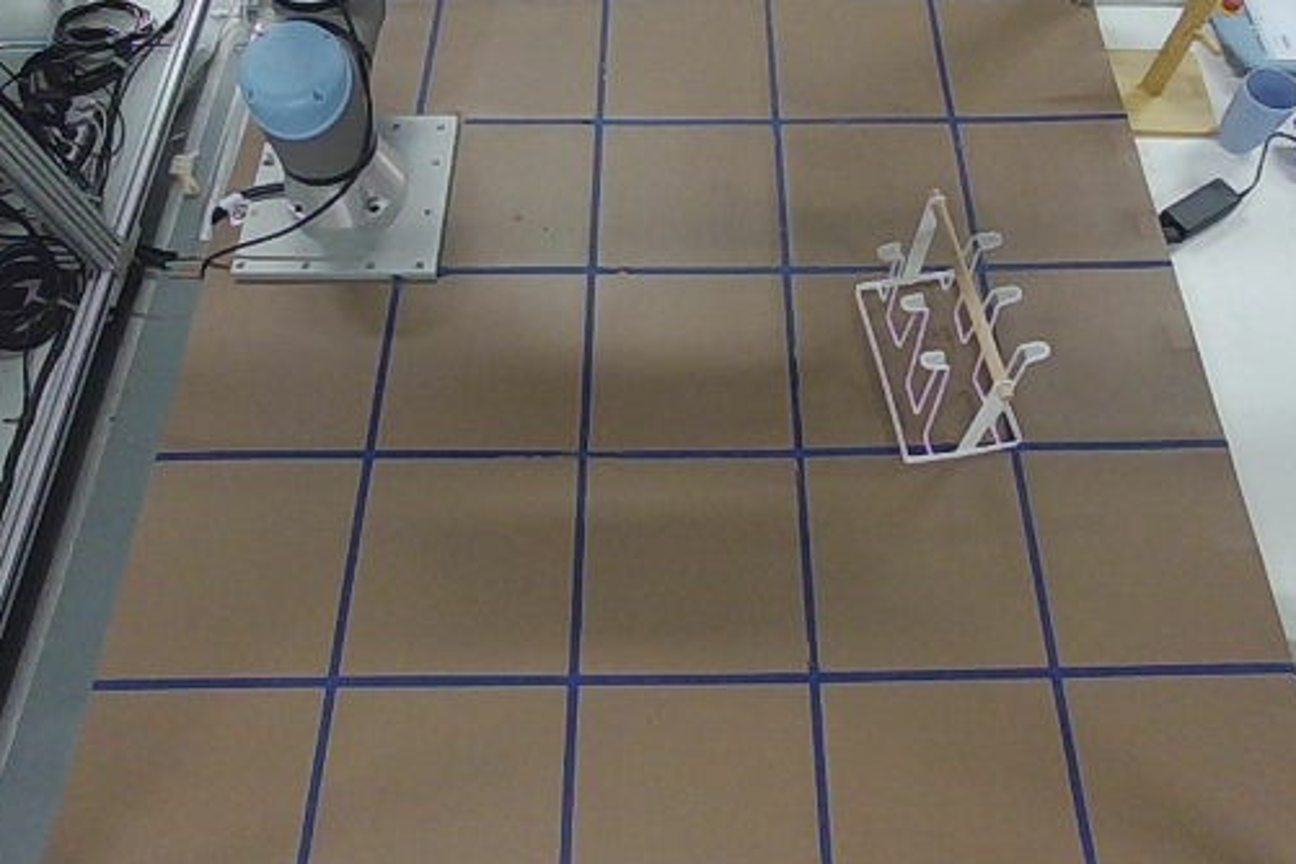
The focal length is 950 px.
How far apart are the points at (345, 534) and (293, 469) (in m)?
0.10
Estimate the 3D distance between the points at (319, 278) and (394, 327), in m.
0.12
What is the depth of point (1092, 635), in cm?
96.2
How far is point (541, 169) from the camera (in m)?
1.26
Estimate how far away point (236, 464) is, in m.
1.06
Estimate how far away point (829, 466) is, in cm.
105.3
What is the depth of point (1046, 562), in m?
1.00
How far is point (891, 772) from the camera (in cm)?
90.1
